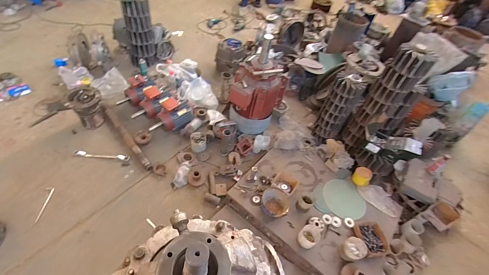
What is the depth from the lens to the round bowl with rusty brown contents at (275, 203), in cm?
152.1
